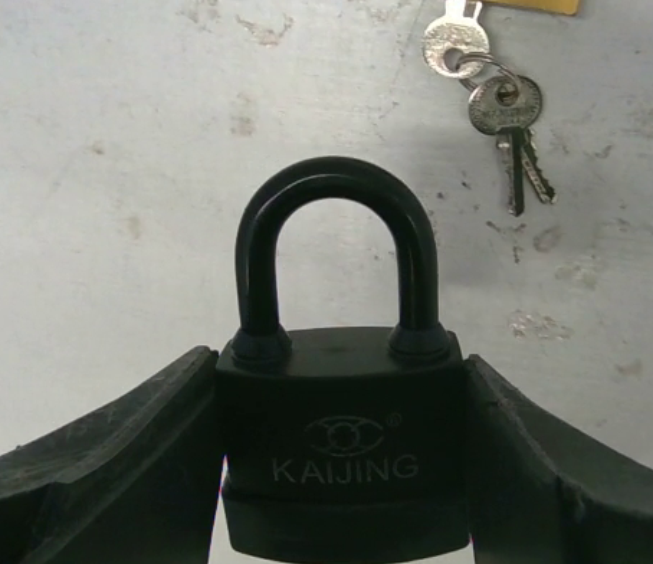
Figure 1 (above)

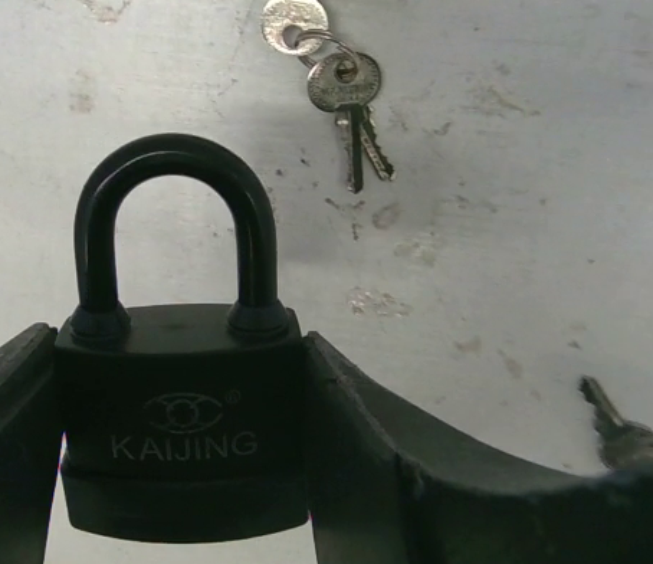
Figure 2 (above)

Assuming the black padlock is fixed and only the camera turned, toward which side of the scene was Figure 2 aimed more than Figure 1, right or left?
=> right
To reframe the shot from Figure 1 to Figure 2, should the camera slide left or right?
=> right
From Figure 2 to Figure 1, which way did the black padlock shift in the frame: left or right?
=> right
